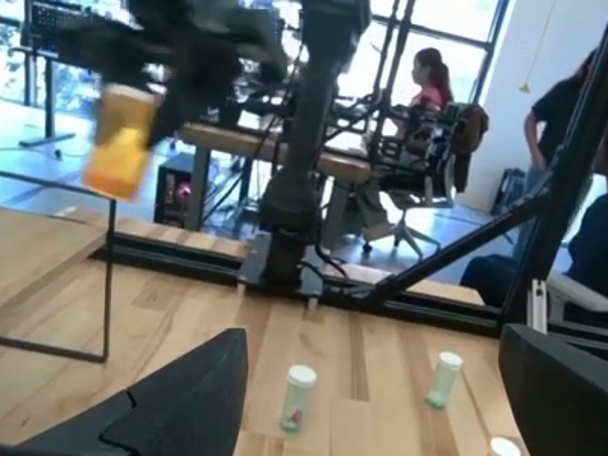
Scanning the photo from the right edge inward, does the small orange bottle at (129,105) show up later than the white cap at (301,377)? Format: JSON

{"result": "yes"}

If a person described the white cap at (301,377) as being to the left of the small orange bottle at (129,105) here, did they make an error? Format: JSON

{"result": "yes"}

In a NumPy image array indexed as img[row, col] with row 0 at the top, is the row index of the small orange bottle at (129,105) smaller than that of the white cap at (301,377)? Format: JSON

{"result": "yes"}

